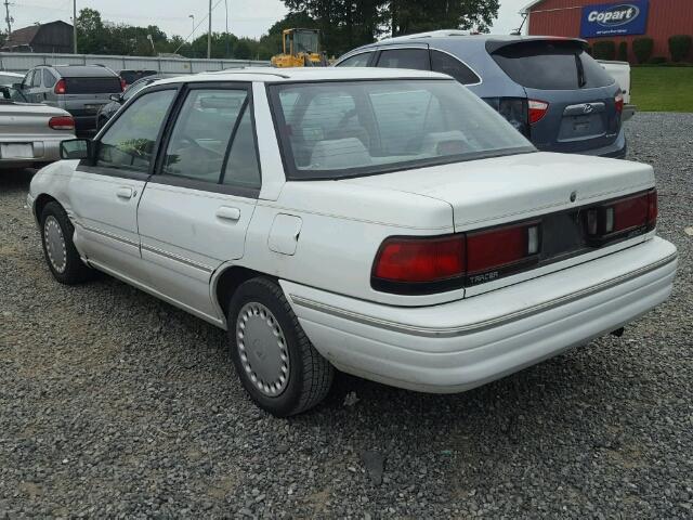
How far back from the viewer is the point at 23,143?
9023mm

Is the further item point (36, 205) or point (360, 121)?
point (36, 205)

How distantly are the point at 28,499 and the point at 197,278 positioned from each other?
4.14ft

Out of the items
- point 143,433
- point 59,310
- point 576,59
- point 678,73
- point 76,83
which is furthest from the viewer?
point 678,73

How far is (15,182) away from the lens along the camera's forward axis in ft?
33.6

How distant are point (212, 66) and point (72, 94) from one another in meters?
29.6

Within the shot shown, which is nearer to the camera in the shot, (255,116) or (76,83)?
(255,116)

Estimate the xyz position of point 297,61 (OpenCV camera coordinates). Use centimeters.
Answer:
(-218, -878, 3191)

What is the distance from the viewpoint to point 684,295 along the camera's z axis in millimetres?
4867

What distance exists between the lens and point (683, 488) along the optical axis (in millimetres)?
2789

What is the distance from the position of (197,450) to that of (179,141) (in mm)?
1700

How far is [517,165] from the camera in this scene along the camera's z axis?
3.26 m

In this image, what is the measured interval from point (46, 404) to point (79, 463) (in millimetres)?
647

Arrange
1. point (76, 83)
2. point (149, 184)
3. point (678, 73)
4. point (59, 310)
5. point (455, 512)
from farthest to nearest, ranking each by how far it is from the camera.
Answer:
point (678, 73)
point (76, 83)
point (59, 310)
point (149, 184)
point (455, 512)

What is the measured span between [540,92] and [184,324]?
144 inches

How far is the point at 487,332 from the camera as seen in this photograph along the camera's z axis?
2.63 meters

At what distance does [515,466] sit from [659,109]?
2037 cm

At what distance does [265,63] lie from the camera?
138 ft

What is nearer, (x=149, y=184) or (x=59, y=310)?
(x=149, y=184)

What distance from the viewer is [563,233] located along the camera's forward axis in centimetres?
301

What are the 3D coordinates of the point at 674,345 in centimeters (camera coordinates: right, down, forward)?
(186, 48, 409)

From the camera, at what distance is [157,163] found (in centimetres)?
402

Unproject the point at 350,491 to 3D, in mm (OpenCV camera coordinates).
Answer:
(15, 912, 2848)
